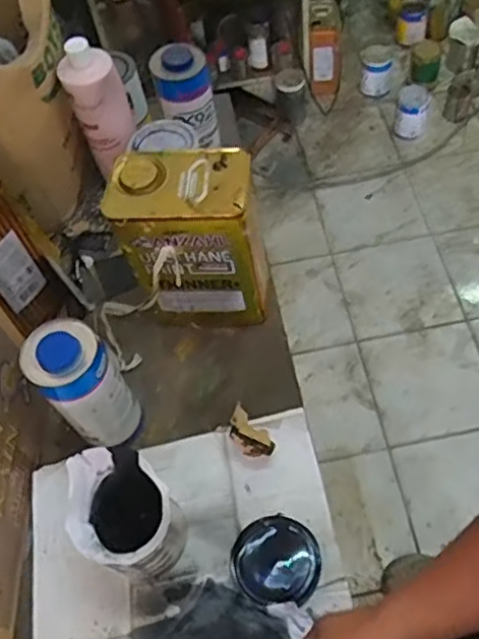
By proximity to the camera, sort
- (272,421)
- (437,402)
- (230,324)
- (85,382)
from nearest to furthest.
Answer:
(85,382) → (272,421) → (230,324) → (437,402)

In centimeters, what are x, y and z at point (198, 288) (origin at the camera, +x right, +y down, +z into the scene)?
(-5.2, -4.1, 82.2)

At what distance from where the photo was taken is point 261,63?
2009 millimetres

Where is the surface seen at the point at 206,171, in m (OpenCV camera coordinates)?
(-0.037, -0.172, 0.733)

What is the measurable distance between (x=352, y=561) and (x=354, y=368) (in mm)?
464

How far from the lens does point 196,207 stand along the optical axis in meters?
0.717

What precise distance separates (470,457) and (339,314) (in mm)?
494

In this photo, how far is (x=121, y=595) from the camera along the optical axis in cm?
72.4

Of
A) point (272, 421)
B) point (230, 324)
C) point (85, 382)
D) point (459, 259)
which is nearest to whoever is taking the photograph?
point (85, 382)

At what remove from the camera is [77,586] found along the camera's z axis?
73.2 cm

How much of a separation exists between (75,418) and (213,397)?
0.622 ft

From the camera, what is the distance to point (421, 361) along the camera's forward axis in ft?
5.213

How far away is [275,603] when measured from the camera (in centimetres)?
68.3

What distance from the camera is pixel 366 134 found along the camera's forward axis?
201.3cm

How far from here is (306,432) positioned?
78.7 cm

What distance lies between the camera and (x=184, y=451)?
79.3 centimetres

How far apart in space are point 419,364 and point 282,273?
1.512 ft

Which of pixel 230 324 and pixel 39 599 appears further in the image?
pixel 230 324

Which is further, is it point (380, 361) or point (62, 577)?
point (380, 361)

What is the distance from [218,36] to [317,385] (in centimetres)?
115.8

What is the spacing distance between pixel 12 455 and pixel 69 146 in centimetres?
48.5

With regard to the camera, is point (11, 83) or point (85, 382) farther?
point (11, 83)

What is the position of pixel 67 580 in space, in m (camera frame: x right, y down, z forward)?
(-0.195, 0.299, 0.736)
